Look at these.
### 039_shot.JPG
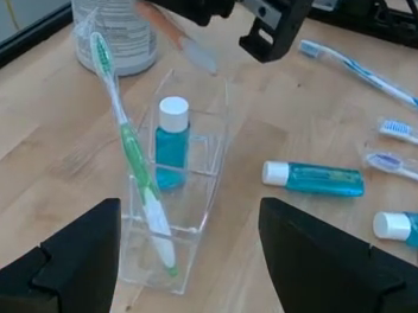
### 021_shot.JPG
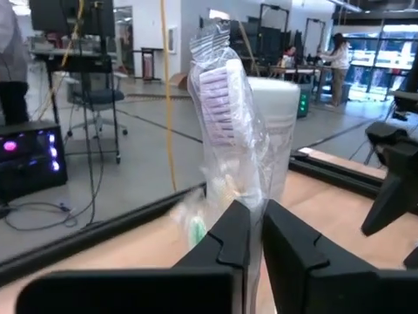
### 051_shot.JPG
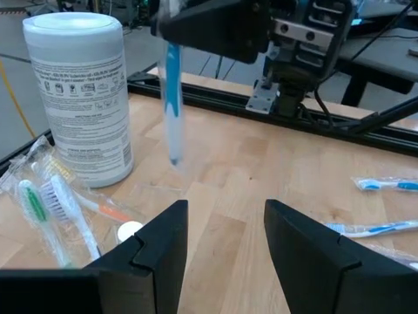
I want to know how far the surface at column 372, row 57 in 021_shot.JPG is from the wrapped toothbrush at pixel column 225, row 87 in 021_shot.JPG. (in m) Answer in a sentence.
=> The Euclidean distance from the surface at column 372, row 57 in 021_shot.JPG to the wrapped toothbrush at pixel column 225, row 87 in 021_shot.JPG measures 5.613 metres.
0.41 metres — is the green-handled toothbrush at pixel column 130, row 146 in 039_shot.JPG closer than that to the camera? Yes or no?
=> Yes
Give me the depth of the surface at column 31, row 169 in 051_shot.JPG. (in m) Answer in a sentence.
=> The distance between the lens and the surface at column 31, row 169 in 051_shot.JPG is 0.173 metres.
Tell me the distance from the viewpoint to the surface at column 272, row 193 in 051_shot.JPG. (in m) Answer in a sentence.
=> The z-distance from the camera to the surface at column 272, row 193 in 051_shot.JPG is 0.426 metres.
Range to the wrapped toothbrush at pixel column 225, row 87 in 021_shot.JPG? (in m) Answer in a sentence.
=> From the look of it, the wrapped toothbrush at pixel column 225, row 87 in 021_shot.JPG is 0.113 metres from the camera.
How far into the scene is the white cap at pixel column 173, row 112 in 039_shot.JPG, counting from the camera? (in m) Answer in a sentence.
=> The range from the camera to the white cap at pixel column 173, row 112 in 039_shot.JPG is 0.293 metres.
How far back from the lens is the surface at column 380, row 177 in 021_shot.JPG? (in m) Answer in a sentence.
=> Relative to the camera, the surface at column 380, row 177 in 021_shot.JPG sits at a depth of 0.599 metres.
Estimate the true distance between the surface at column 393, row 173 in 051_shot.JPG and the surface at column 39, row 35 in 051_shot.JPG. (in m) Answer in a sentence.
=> The 3D distance between the surface at column 393, row 173 in 051_shot.JPG and the surface at column 39, row 35 in 051_shot.JPG comes to 0.557 metres.
